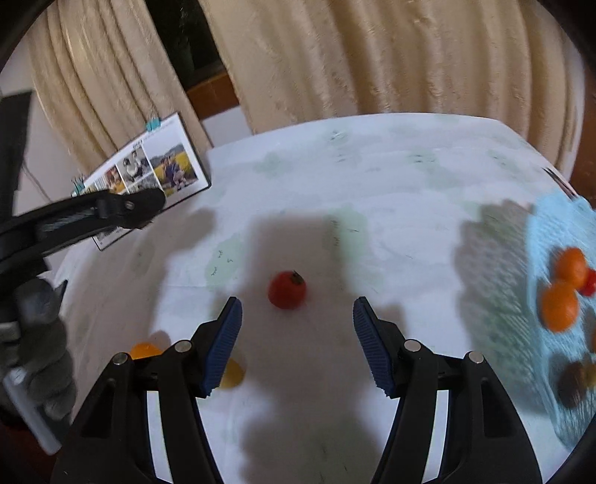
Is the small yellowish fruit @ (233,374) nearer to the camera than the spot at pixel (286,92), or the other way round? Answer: small yellowish fruit @ (233,374)
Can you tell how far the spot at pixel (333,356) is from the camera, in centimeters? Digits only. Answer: 13.6
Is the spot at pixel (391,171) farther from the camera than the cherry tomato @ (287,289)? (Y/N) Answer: Y.
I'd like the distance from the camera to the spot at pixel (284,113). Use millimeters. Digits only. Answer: 573
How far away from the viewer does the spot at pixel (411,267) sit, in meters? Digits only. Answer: 0.162
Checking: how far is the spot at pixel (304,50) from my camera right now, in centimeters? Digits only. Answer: 36.8
